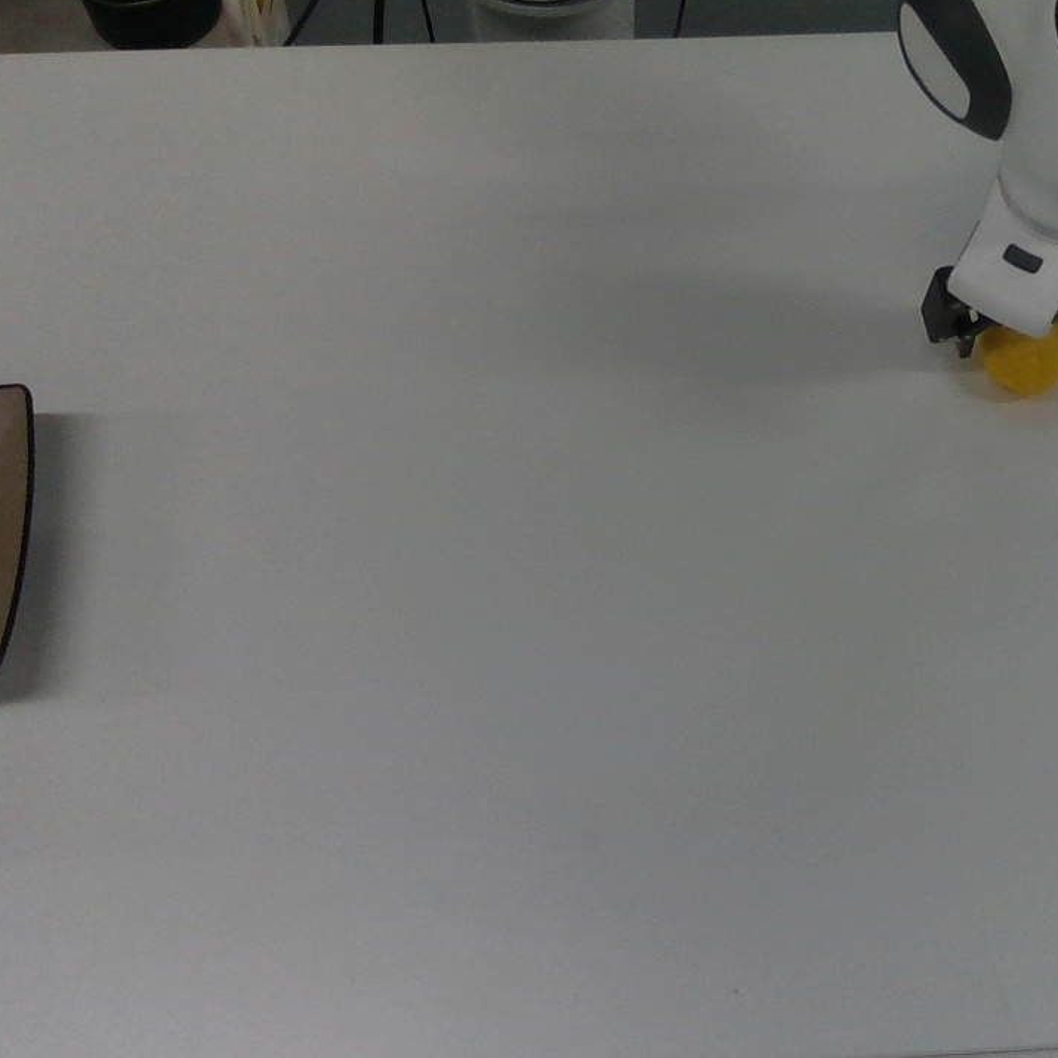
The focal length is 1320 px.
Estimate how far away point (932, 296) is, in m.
0.886
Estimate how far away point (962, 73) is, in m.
0.687
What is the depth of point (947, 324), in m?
0.886
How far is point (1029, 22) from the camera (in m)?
0.639
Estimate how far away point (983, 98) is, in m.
0.691
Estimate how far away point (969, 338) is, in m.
0.917
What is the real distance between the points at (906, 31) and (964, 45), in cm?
5.0
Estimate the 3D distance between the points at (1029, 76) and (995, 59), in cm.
3.0
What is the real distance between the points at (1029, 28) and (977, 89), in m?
0.052
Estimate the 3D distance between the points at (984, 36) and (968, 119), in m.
0.049
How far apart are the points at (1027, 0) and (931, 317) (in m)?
0.285
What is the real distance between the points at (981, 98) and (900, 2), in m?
0.073
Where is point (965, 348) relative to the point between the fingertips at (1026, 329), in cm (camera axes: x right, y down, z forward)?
-4.7, 1.6, -1.5
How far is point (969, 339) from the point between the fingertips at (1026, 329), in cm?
5.7
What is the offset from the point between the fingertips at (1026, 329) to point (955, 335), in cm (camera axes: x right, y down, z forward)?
-5.8, 0.9, -3.0
